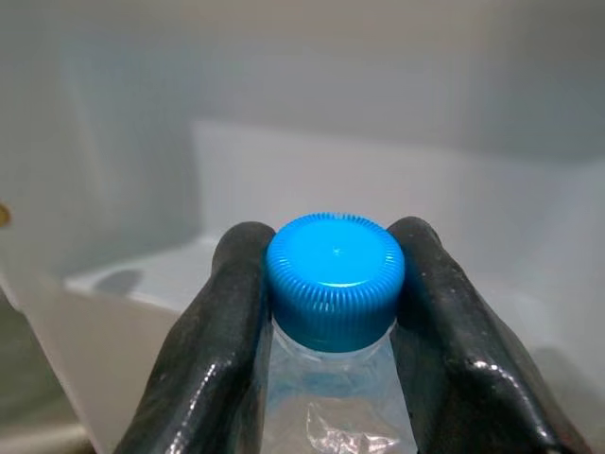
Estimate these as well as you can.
[request] Between the spot at pixel 324,248 and the spot at pixel 318,19, what's closest to the camera? Format: JSON
[reply] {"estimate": "spot at pixel 324,248"}
[request] Between the spot at pixel 15,210 and the spot at pixel 340,251, what's closest to the camera? Format: JSON
[reply] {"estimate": "spot at pixel 340,251"}
[request] Between the spot at pixel 262,274 and the spot at pixel 365,164, what's closest to the camera? Format: JSON
[reply] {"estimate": "spot at pixel 262,274"}
